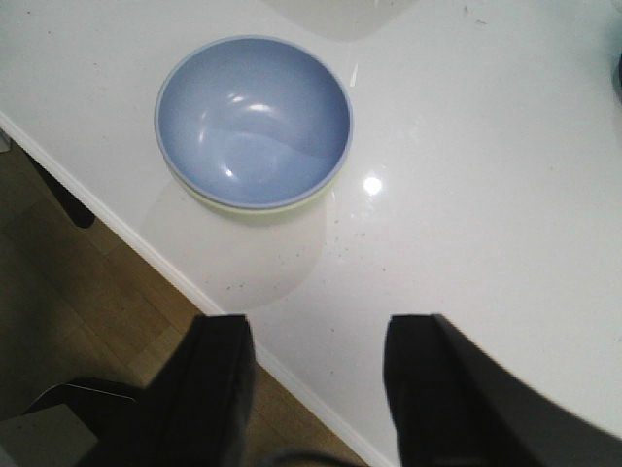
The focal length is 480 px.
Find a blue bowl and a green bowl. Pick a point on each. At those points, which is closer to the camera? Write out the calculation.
Blue bowl: at (254, 121), depth ≈ 38.5 cm
Green bowl: at (255, 206), depth ≈ 30.7 cm
Comparison: 30.7 < 38.5
Closer: green bowl
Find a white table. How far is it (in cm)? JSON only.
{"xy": [466, 175], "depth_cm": 40.0}
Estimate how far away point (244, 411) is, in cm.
9.6
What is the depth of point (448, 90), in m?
0.443
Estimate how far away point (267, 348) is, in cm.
32.7
